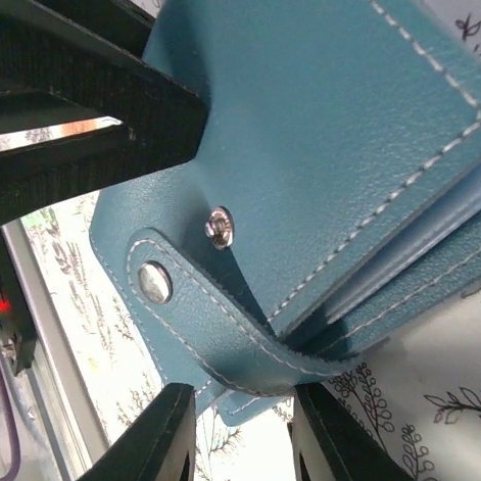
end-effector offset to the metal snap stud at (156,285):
Left 22 mm, up 20 mm and forward 16 mm.
